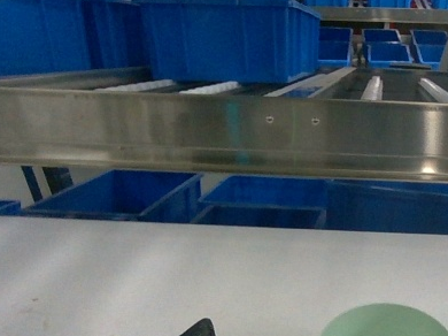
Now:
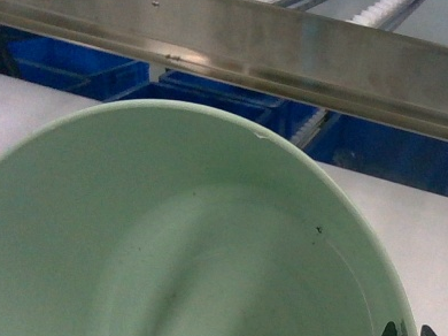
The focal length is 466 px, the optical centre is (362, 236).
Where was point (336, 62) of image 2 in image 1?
[118, 125]
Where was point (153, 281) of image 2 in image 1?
out of view
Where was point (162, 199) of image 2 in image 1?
out of view
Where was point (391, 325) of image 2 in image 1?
on the gripper
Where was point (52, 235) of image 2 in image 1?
out of view
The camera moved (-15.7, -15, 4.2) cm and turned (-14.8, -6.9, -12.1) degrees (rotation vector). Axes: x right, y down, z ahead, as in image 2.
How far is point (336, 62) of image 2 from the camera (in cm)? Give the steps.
In image 1: (118, 125)
Lens distortion: small
Corrected for the turn = (118, 125) rotated by (14.8, 6.9, 12.1) degrees = (205, -51)
Disparity in x = 205 - 336 = -131 px
Pixels from centre = 205 - 362 = -157 px
Depth = (focal length * move right - pixels from centre * move ahead) / disparity = (466 * (-15.7) - (-157) * 4.2) / (-131) = (-7316.2 - (-659.4)) / (-131) = -6656.8 / (-131) = 50.8 cm
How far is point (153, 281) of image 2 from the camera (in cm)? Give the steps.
In image 1: out of view, so can't triangulate
Estimated depth: about 13.8 cm
